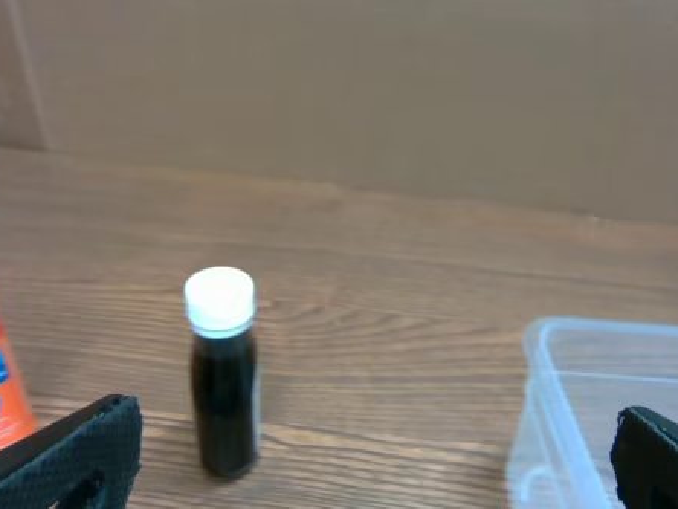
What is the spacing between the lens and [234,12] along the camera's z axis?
1.739ft

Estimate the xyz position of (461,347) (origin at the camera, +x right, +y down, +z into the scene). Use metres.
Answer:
(0.094, 0.071, 0.372)

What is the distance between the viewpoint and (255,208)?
55.3 cm

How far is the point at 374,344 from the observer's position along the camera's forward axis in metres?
0.370

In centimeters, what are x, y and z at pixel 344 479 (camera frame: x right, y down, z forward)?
(0.3, 12.3, 27.3)

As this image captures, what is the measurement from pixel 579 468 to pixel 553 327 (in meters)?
0.080

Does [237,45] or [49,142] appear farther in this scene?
[49,142]

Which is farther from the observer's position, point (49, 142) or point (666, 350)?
point (49, 142)

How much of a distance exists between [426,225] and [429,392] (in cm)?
25.0

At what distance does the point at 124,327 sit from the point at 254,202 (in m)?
0.233

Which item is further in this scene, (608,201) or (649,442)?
(608,201)

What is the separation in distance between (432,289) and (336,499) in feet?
0.713

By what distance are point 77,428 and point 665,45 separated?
60.6cm

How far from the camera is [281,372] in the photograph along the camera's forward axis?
1.118ft

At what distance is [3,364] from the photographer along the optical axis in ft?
0.840

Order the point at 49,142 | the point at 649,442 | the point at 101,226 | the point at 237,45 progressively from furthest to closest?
the point at 49,142 > the point at 237,45 > the point at 101,226 > the point at 649,442

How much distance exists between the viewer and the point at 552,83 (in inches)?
20.49

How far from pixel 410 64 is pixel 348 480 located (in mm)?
425

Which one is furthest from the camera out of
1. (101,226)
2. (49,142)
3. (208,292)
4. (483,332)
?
(49,142)

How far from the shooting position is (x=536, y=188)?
584 millimetres

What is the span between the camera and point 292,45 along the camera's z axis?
53.8 centimetres

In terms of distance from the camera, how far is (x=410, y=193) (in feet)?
2.003

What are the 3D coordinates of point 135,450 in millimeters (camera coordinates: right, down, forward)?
(-39, 38, 98)
